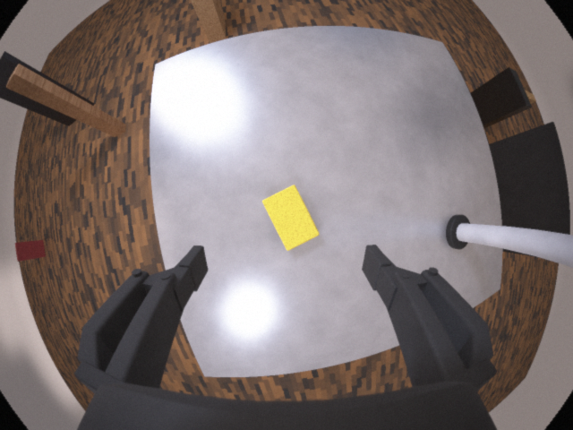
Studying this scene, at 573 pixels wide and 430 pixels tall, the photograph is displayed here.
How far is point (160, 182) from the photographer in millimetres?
421

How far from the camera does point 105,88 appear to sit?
48.80 inches

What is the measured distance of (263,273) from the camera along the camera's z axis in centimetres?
42.0

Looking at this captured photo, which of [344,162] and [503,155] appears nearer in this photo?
[344,162]

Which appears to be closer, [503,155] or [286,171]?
[286,171]

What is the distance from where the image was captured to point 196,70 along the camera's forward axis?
1.383 ft

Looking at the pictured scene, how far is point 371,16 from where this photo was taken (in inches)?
48.57

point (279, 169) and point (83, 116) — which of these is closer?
point (279, 169)

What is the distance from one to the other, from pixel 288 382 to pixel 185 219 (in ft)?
4.974

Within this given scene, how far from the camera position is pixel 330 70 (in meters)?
0.421

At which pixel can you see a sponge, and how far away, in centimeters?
(290, 217), 39.5 centimeters

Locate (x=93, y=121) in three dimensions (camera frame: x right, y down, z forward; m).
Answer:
(-1.352, -0.656, 0.909)

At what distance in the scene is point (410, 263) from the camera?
419mm

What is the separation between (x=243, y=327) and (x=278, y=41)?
2.359ft

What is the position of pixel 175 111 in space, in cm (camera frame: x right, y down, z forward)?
(-27.3, -25.5, 42.1)

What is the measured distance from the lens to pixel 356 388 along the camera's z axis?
4.017ft

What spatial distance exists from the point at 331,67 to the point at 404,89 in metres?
0.201

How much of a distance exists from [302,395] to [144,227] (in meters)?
1.759
